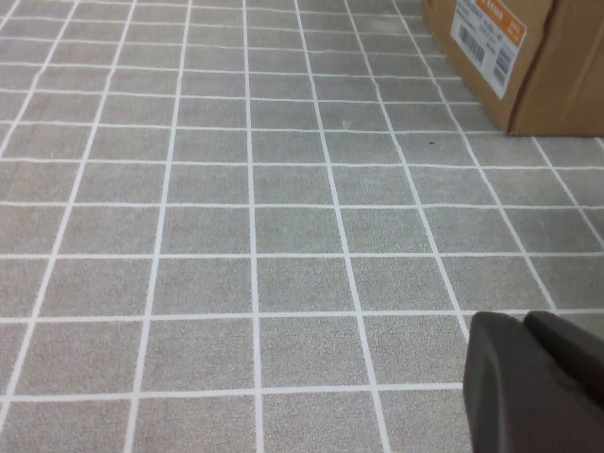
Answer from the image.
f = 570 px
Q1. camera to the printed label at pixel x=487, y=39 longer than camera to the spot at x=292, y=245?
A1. yes

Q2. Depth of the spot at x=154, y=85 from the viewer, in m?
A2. 0.411

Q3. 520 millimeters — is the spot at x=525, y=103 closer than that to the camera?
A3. yes

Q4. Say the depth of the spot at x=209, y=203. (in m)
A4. 0.322

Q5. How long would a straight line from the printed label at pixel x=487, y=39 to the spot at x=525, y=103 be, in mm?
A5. 65

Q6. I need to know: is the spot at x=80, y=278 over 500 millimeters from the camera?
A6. no

